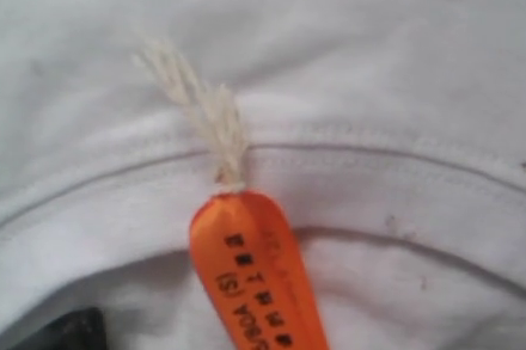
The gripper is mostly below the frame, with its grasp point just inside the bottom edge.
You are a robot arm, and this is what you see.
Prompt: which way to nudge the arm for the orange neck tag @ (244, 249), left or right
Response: Pretty sure it's left.

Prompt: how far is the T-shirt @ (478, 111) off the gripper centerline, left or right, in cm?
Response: That's 2.6 cm to the right.

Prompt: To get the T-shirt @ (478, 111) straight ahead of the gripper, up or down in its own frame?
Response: It's up in the gripper's frame.

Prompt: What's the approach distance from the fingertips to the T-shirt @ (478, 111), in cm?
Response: About 0.8 cm, forward only.

